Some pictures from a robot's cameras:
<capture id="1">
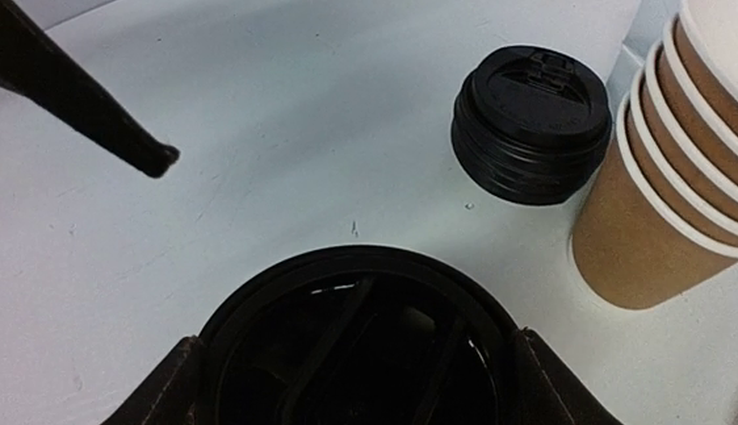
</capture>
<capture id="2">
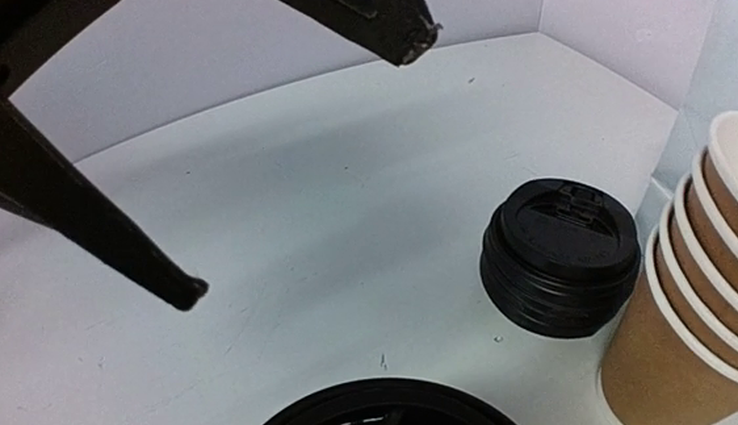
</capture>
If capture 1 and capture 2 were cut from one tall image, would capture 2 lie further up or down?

up

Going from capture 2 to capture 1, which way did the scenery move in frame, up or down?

up

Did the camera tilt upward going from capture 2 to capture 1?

no

